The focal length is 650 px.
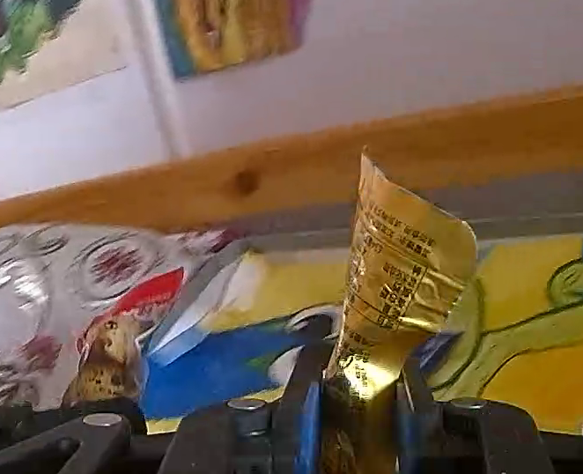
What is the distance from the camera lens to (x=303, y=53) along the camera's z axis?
53.6cm

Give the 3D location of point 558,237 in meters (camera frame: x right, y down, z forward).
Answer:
(0.180, 0.001, 0.419)

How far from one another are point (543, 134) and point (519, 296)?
110 millimetres

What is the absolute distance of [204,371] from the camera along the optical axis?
45.2 cm

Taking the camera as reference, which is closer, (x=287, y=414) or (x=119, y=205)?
(x=287, y=414)

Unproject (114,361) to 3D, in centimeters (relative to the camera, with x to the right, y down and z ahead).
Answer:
(-6.1, 4.3, 21.7)

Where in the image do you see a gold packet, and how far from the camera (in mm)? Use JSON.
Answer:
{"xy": [394, 306], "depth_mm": 127}

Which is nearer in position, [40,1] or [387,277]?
[387,277]

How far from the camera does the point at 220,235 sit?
0.54 meters

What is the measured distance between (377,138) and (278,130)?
12.9 centimetres

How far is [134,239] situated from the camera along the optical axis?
1.703ft

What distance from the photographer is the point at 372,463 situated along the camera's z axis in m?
0.12

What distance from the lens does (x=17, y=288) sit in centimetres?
47.7

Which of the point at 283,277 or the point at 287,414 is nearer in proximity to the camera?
the point at 287,414

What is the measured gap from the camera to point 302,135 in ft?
1.64

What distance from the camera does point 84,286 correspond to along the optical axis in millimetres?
477

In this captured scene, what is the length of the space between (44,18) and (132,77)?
0.433 ft

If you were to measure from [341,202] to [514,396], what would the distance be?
0.22 metres
